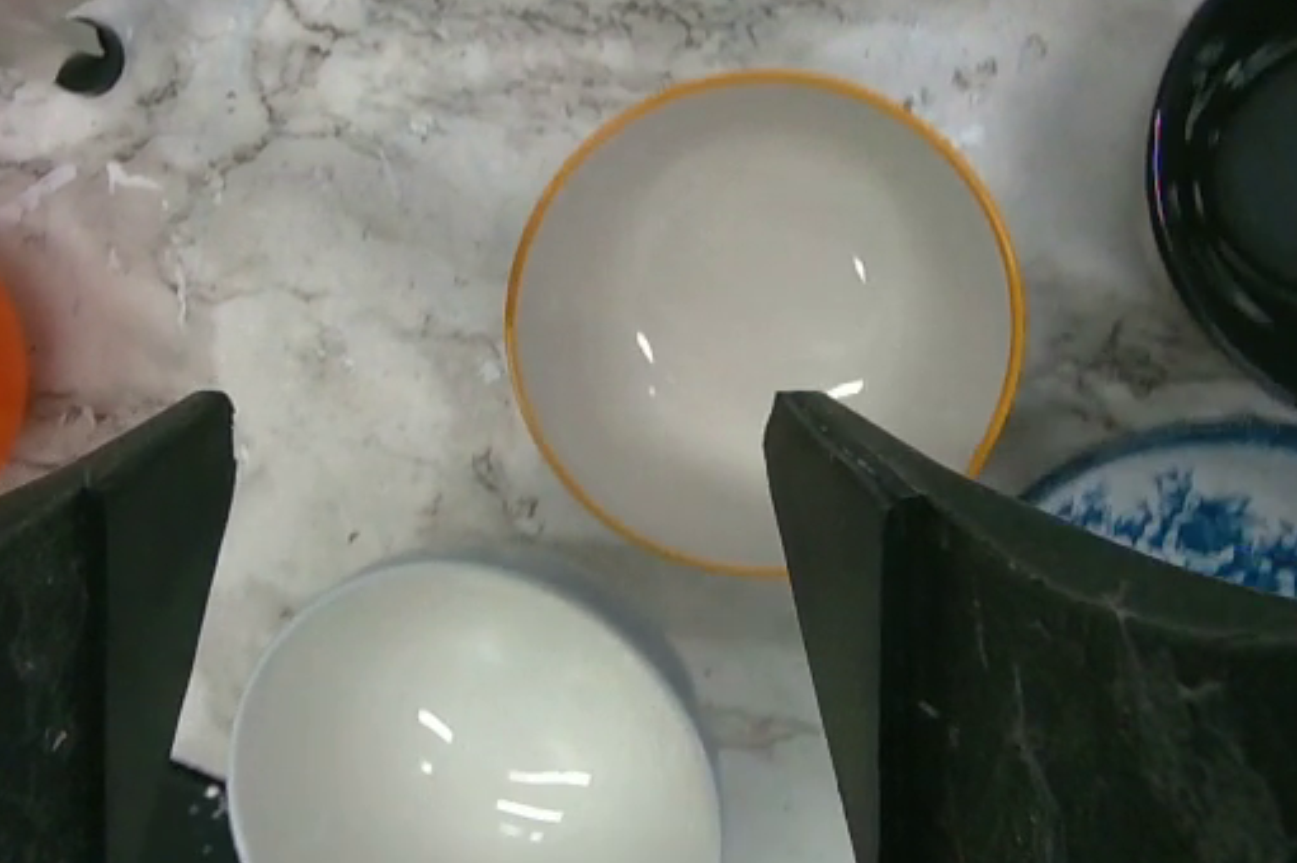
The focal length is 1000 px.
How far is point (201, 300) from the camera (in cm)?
30.5
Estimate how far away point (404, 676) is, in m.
0.28
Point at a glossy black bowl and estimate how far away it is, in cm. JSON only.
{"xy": [1250, 143], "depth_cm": 23.0}
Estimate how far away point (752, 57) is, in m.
0.27
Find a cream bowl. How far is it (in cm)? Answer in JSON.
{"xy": [765, 232], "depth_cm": 26.1}
